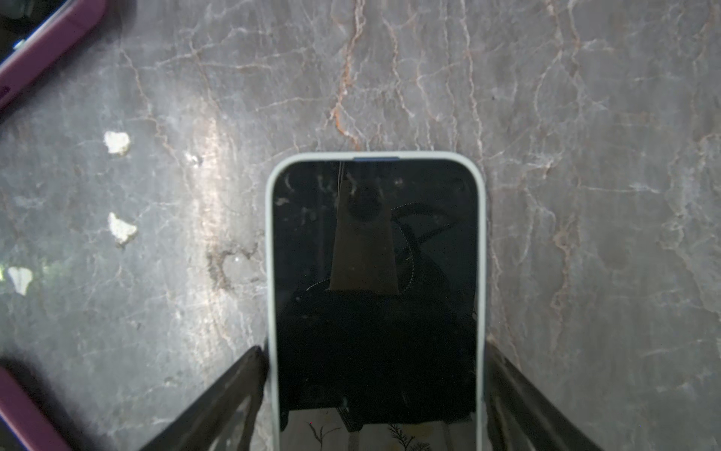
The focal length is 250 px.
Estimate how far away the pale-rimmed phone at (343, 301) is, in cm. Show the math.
Actual size ≈ 7.5 cm
Edges: (268, 301), (484, 301)
Size in pixels = 484 − 268 = 216 px
Distance from the camera = focal length × actual size / size in pixels = 250 × 7.5 / 216 = 8.7 cm
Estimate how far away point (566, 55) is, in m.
0.098
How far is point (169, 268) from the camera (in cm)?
9.6
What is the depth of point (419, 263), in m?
0.087
